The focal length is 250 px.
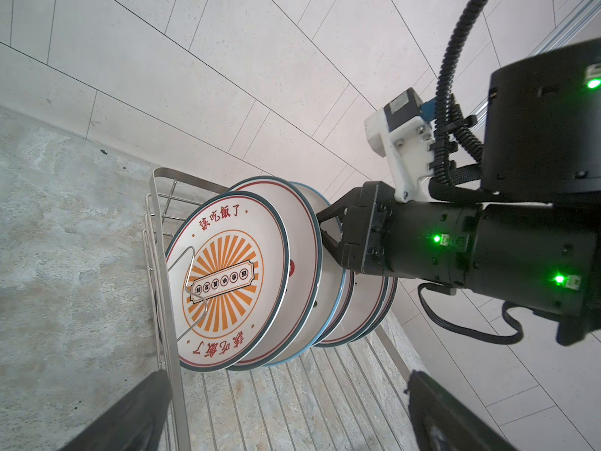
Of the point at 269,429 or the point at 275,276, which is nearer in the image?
the point at 275,276

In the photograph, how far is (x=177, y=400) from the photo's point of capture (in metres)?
0.16

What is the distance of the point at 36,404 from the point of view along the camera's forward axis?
0.18 metres

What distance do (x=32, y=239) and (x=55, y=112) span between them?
9.99 inches

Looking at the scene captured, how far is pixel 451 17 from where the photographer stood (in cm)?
55.2

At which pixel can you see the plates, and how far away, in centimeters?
(227, 281), 26.4 centimeters

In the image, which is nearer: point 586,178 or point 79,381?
point 586,178

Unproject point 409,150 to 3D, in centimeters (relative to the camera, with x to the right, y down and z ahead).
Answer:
(8.9, -5.6, 21.5)

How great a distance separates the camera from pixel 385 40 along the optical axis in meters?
0.53

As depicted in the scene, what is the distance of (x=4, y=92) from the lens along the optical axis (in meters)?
0.36

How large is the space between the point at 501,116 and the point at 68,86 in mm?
547

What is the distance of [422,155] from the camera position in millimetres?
209

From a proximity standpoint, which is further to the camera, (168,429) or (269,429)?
(269,429)

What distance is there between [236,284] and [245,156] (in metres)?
0.39

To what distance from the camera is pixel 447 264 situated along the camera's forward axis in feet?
0.56

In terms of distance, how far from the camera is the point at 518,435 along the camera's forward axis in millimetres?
553

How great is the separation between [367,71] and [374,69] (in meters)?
0.02

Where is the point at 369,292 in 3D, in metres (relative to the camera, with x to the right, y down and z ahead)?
(0.094, 0.087, 0.345)
